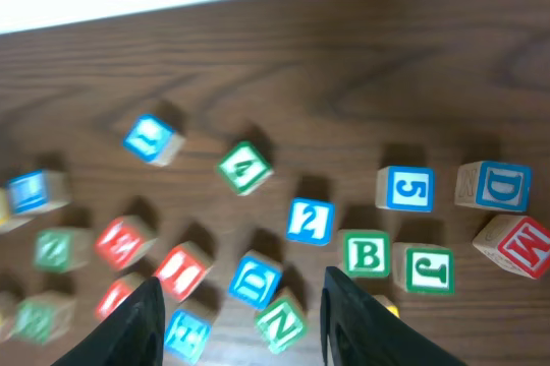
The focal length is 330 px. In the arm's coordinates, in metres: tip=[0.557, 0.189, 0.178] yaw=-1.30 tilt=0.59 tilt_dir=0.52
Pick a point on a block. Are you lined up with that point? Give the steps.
Block: pixel (514, 240)
Where the gripper would land: (271, 254)
Offset right in the picture ≈ 0.160 m
Offset up in the picture ≈ 0.014 m
Picture right, in the arm's axes = (cos(yaw), sin(yaw)) = (cos(-1.30), sin(-1.30)) = (0.267, -0.964)
Picture up, in the arm's axes = (-sin(yaw), cos(yaw)) = (0.964, 0.267)
Move = offset right · picture right + offset up · picture up = 0.160 · (0.267, -0.964) + 0.014 · (0.964, 0.267) = (0.056, -0.151) m
Target = tip + move = (0.557, 0.189) + (0.056, -0.151) = (0.613, 0.038) m
Length of the move = √(0.056² + (-0.151)²) = 0.161 m
Lined up (within 0.02 m)? 0.161 ≥ 0.02, so no
